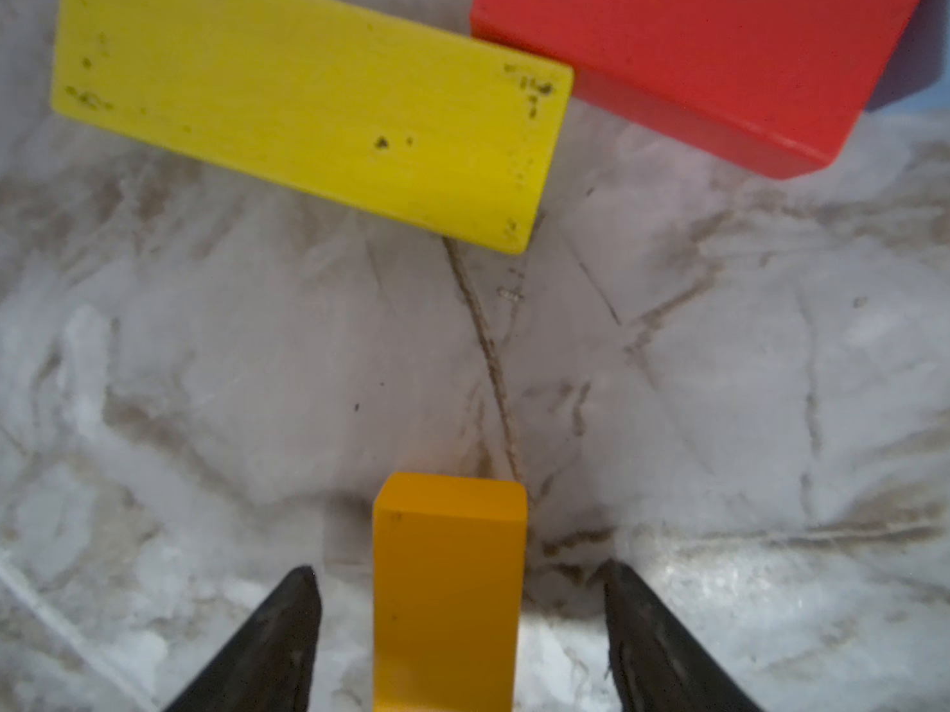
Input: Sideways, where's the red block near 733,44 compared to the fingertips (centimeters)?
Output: It comes to 4.2 centimeters to the right.
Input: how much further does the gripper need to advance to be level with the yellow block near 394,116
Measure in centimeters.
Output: That'd be 2.1 centimeters.
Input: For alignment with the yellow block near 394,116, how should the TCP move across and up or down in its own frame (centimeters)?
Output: Move the gripper 1.2 centimeters to the left and 8.7 centimeters up.
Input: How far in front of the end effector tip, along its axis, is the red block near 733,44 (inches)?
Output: About 0.7 inches along the axis.
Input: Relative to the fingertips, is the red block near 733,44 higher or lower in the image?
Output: In the image, the red block near 733,44 appears higher than the fingertips.
